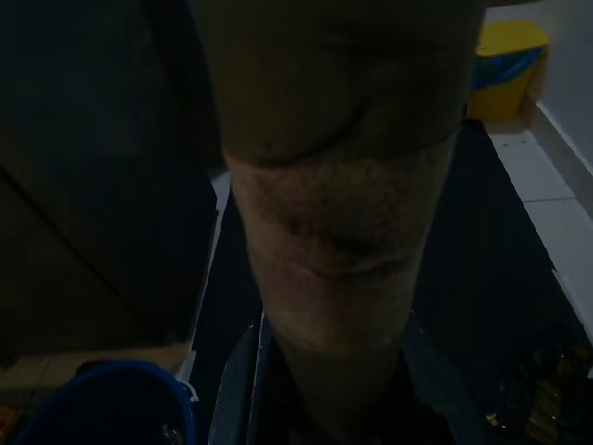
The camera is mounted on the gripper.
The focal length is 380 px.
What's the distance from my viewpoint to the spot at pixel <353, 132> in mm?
86 millimetres
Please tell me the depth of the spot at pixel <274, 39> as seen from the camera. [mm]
77 millimetres
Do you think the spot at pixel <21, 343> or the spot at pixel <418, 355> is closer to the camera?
the spot at pixel <418, 355>
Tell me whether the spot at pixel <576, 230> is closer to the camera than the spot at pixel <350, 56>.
no
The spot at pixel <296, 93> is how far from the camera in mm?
82 millimetres
